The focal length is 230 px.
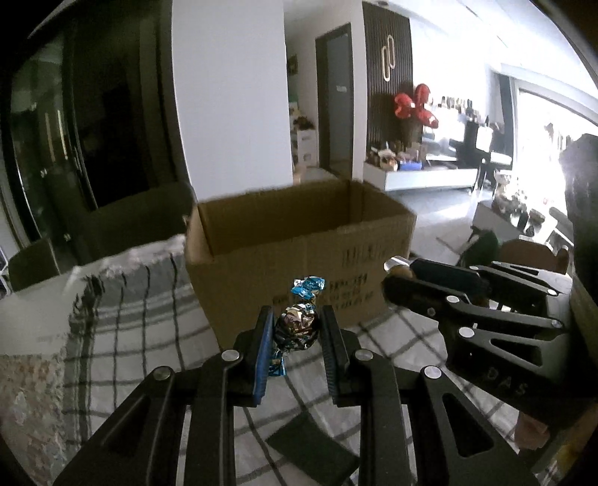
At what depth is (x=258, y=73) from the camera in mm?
902

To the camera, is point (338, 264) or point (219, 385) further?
point (338, 264)

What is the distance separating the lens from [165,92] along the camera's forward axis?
78.3 centimetres

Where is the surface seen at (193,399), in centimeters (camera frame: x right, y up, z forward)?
(-3.6, -5.1, 6.3)

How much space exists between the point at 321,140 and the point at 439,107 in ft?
5.90

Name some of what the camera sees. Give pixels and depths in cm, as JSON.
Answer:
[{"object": "open cardboard box", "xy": [299, 262], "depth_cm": 19.5}]

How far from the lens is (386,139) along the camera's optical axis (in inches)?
85.11

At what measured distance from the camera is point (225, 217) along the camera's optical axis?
0.30 m

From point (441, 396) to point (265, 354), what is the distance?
70mm

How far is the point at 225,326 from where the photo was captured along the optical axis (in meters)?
0.21

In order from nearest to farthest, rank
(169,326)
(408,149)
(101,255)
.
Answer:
(169,326), (101,255), (408,149)

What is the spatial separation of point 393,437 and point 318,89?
353.3cm

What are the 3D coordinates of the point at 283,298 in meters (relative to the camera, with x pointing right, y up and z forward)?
(-0.012, -0.041, 0.213)

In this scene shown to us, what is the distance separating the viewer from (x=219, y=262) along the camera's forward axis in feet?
0.57

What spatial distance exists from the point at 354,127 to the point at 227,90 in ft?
5.74

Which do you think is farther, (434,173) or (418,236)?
(434,173)

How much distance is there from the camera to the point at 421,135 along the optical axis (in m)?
2.07

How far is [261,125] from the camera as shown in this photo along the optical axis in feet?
3.54
